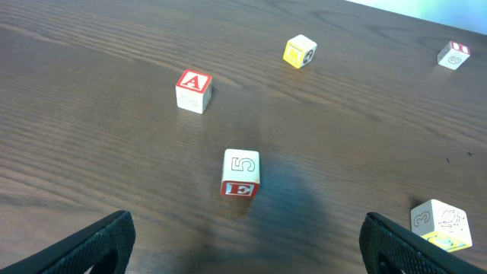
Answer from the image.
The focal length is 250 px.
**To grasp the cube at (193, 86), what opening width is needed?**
roughly 1.4 inches

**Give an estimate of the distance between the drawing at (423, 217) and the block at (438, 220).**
Around 0.5 inches, point to point.

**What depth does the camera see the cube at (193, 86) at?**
About 9.9 inches from the camera.

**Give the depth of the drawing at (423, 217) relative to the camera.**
It's roughly 8.5 inches from the lens.

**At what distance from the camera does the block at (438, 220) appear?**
The camera is 8.0 inches from the block at (438, 220).

